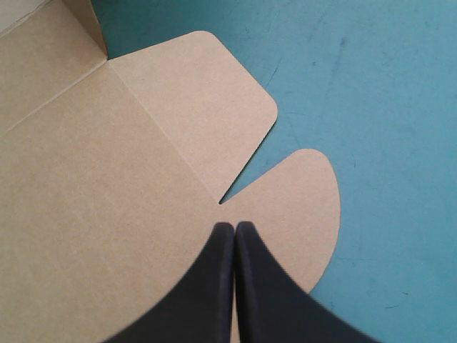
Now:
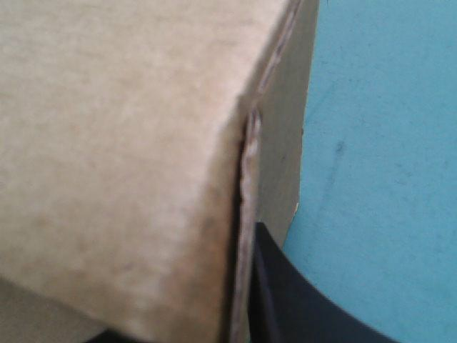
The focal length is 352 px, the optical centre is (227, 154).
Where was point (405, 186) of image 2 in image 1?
[389, 67]
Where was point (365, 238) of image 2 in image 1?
[361, 101]
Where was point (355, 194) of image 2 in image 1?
[354, 73]
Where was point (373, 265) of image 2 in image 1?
[366, 118]
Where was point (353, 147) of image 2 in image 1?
[353, 41]
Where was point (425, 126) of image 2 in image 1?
[404, 26]
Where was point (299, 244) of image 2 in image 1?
[315, 107]
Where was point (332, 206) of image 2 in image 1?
[338, 81]
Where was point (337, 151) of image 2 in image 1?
[341, 44]
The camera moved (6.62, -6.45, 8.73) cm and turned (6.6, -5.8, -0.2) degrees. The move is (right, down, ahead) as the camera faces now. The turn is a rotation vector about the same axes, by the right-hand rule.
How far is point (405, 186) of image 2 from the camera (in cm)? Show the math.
In image 1: (389, 67)
Lens distortion: small
Without the rotation = (389, 67) rotated by (-6.6, 5.8, 0.2) degrees = (430, 106)
Disparity in y = 106 − 186 = -80 px
Pixels from centre = 106 − 154 = -48 px
Depth = (focal length × move down − pixels from centre × move ahead) ÷ disparity = (352 × (-6.45) − (-48) × 8.73) ÷ (-80) = (-2270.4 − (-419.04)) ÷ (-80) = -1851.36 ÷ (-80) = 23.1 cm
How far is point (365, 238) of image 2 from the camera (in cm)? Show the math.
In image 1: (361, 101)
Lens distortion: small
Without the rotation = (361, 101) rotated by (-6.6, 5.8, 0.2) degrees = (402, 141)
Disparity in y = 141 − 238 = -97 px
Pixels from centre = 141 − 154 = -13 px
Depth = (focal length × move down − pixels from centre × move ahead) ÷ disparity = (352 × (-6.45) − (-13) × 8.73) ÷ (-97) = (-2270.4 − (-113.49)) ÷ (-97) = -2156.91 ÷ (-97) = 22.2 cm
